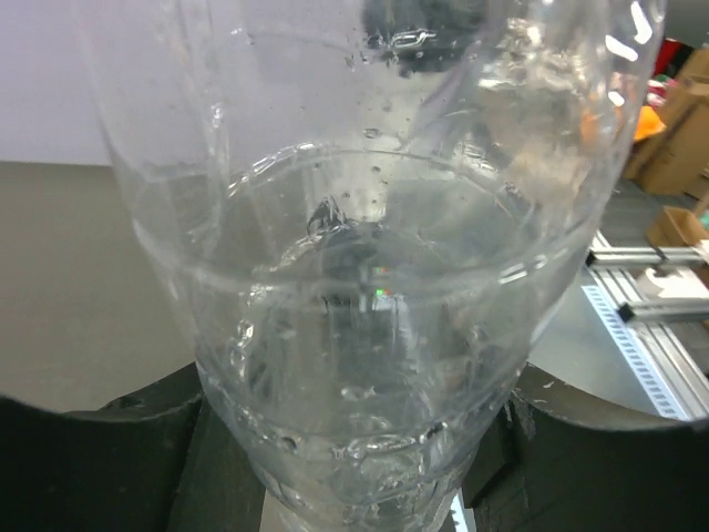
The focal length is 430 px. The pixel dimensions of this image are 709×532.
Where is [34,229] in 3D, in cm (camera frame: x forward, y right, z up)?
(62.4, -47.4, 5.4)

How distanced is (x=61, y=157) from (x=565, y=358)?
2.929 ft

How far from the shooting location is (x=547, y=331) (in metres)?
0.668

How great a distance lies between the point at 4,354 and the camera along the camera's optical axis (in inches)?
19.62

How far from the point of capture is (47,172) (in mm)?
707

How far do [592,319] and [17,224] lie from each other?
895mm

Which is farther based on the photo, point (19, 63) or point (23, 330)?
point (19, 63)

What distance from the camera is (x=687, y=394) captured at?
24.89 inches

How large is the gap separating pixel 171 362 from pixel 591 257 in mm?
721

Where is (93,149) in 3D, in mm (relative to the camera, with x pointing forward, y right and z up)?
(744, -463, 204)

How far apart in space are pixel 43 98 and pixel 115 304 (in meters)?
0.372

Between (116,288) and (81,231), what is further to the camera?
(81,231)

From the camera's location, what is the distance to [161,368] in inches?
20.65

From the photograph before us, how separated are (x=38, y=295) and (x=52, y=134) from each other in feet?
1.040

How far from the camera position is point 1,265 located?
22.63 inches

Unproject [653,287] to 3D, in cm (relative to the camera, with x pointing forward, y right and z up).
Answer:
(75.4, 51.6, -3.7)

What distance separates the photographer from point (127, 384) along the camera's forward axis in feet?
1.653

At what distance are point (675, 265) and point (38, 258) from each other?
1.061 m

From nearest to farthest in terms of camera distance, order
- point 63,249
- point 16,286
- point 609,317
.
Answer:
point 16,286
point 63,249
point 609,317

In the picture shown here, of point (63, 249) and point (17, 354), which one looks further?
point (63, 249)

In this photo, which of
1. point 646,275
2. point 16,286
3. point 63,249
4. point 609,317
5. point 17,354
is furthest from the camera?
point 646,275

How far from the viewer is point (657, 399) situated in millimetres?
614

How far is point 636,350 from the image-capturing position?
0.670 metres
